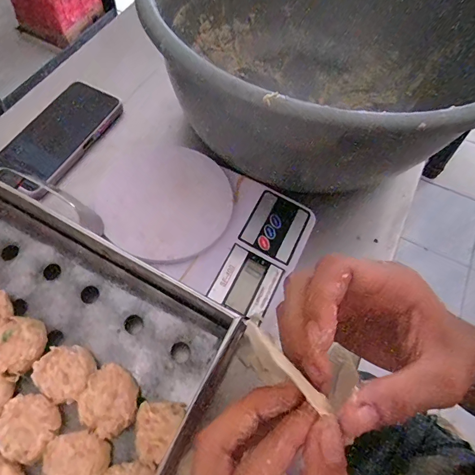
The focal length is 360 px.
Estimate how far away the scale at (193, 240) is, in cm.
36.1
